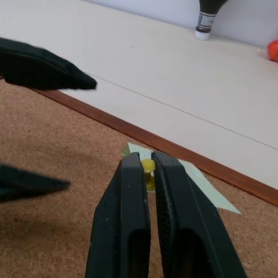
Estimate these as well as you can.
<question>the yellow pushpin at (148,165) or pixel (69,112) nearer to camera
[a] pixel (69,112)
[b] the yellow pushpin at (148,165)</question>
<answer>[b] the yellow pushpin at (148,165)</answer>
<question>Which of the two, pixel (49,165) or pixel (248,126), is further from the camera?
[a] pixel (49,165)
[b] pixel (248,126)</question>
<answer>[b] pixel (248,126)</answer>
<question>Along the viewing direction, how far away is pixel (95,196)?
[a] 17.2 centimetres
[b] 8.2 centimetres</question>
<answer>[a] 17.2 centimetres</answer>
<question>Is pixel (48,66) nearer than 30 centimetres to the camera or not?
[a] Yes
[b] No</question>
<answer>[a] Yes</answer>
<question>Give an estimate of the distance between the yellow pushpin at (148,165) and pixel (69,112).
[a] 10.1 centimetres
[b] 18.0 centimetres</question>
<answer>[b] 18.0 centimetres</answer>
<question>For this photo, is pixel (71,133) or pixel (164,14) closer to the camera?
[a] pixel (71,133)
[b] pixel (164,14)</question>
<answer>[a] pixel (71,133)</answer>
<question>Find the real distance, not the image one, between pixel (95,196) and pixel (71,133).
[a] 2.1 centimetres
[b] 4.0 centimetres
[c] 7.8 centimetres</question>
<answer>[c] 7.8 centimetres</answer>
